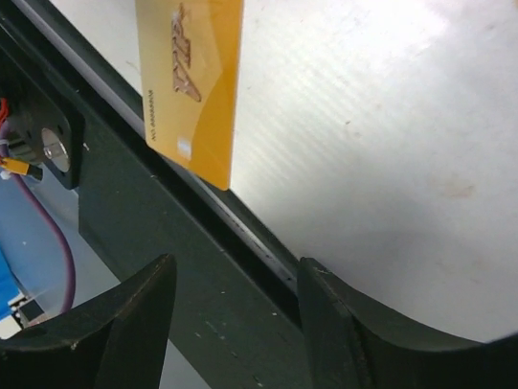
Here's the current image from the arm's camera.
(1) gap between jaw tips and the gold credit card near (190, 25)? A rough figure will do. Use a full sentence.
Solution: Distance from the claw tips to the gold credit card near (190, 25) is estimated at 0.09 meters.
